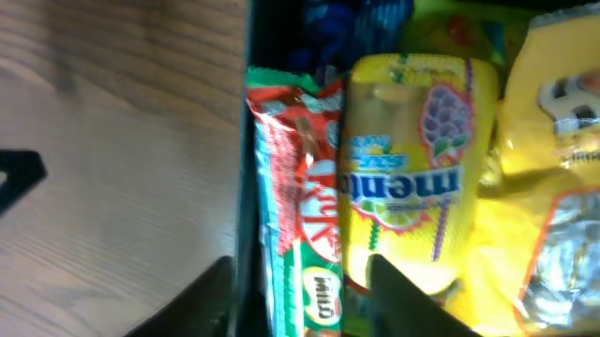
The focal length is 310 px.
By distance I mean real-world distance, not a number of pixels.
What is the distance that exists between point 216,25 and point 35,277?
0.32 meters

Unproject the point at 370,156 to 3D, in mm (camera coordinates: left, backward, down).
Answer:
(-25, -104, -4)

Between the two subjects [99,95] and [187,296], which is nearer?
[187,296]

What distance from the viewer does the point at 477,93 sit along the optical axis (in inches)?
3.96

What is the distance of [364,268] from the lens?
0.12 metres

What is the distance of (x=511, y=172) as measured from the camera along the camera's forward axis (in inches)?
4.80

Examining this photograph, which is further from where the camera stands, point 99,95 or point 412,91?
point 99,95

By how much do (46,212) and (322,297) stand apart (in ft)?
0.96

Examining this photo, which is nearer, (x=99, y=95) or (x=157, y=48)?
(x=157, y=48)

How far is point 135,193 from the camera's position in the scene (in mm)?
245

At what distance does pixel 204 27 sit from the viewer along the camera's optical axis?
193 millimetres

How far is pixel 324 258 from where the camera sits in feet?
0.37

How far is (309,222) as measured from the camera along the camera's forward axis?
4.36 inches

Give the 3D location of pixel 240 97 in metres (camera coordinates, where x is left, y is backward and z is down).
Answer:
(0.037, -0.200, -0.046)

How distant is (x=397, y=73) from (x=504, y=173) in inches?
2.58

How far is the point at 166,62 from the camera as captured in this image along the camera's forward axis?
0.677ft

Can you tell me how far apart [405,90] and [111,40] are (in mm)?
212

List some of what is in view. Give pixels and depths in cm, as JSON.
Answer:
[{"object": "glossy red-and-green foil wrapper", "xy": [292, 215], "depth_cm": 11.0}, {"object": "blue wrapper", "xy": [356, 19], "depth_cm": 13.9}, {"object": "crinkled yellow bag", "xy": [553, 140], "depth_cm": 11.0}]
